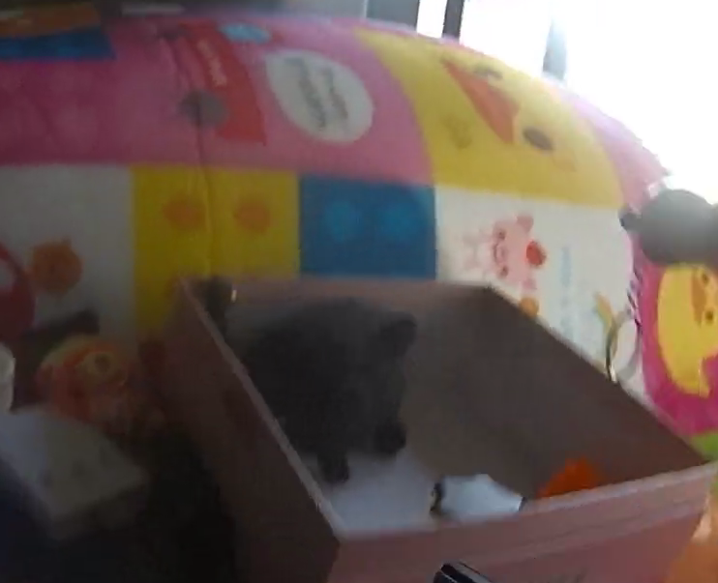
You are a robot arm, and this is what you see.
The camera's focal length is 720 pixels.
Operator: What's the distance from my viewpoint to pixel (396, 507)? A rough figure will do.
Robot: 332mm
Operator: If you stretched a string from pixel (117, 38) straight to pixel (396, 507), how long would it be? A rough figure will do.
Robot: 365mm
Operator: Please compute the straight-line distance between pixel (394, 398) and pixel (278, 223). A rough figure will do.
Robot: 129mm
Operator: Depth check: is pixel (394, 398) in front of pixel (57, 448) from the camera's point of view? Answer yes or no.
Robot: no
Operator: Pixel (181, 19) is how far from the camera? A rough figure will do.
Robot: 522mm
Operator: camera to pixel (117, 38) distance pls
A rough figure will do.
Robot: 471mm
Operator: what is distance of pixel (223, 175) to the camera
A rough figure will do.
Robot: 415mm
